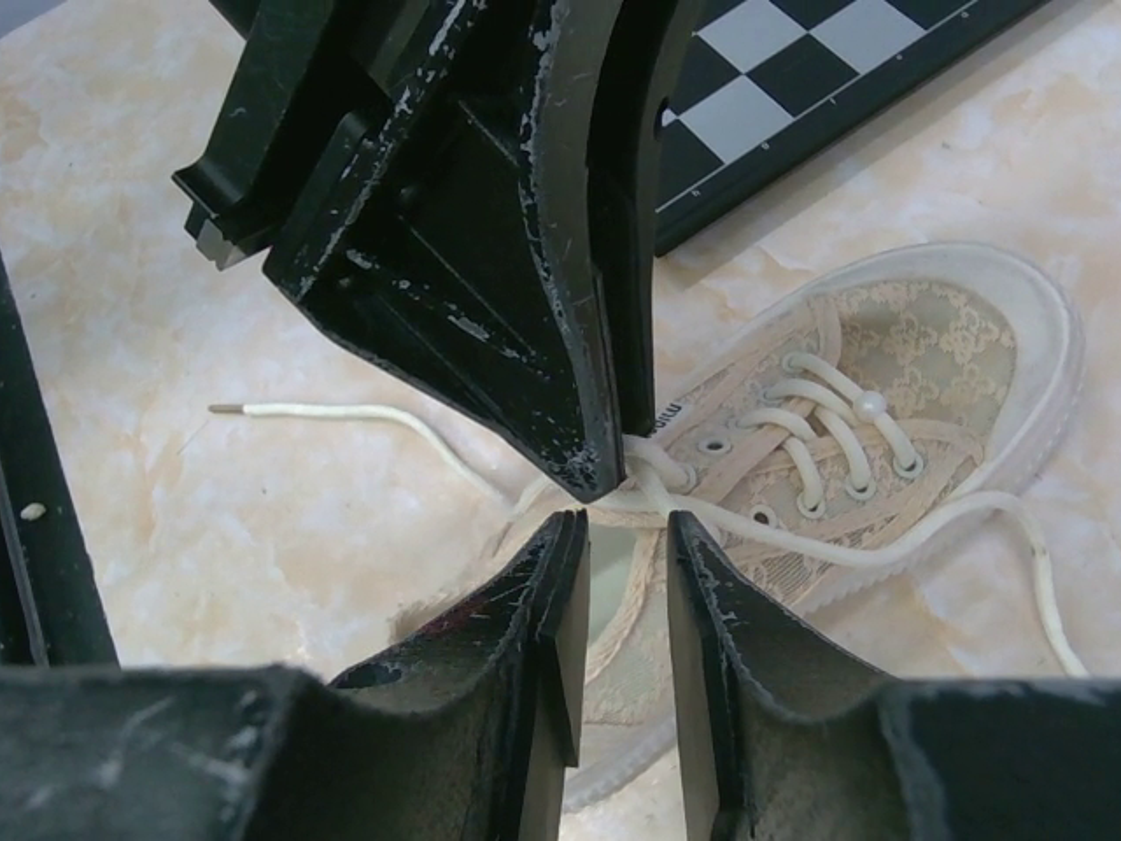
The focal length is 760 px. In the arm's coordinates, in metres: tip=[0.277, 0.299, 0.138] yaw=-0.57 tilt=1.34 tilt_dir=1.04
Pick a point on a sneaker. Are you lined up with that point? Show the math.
Sneaker: at (862, 428)
Where the gripper would land if lowered vertically: (660, 599)
Error right in the image ≈ 0.059 m
Error up in the image ≈ 0.051 m
Image right, in the arm's axes = (cos(yaw), sin(yaw)) = (cos(-0.57), sin(-0.57)) = (0.842, -0.540)
Image up, in the arm's axes = (-sin(yaw), cos(yaw)) = (0.540, 0.842)
Move = error right * image right + error up * image up = 0.059 * (0.842, -0.540) + 0.051 * (0.540, 0.842) = (0.077, 0.011) m
New position = tip + move = (0.277, 0.299) + (0.077, 0.011) = (0.354, 0.310) m
Distance to move = sqrt(0.077^2 + 0.011^2) = 0.078 m
Lined up (within 0.02 m)? 0.078 >= 0.02, so no
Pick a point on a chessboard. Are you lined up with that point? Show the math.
Chessboard: at (799, 65)
Where the gripper would land if lowered vertically: (660, 599)
Error right in the image ≈ 0.059 m
Error up in the image ≈ 0.236 m
Image right, in the arm's axes = (cos(yaw), sin(yaw)) = (cos(-0.57), sin(-0.57)) = (0.842, -0.540)
Image up, in the arm's axes = (-sin(yaw), cos(yaw)) = (0.540, 0.842)
Move = error right * image right + error up * image up = 0.059 * (0.842, -0.540) + 0.236 * (0.540, 0.842) = (0.177, 0.167) m
New position = tip + move = (0.277, 0.299) + (0.177, 0.167) = (0.454, 0.466) m
Distance to move = sqrt(0.177^2 + 0.167^2) = 0.243 m
Lined up (within 0.02 m)? 0.243 >= 0.02, so no
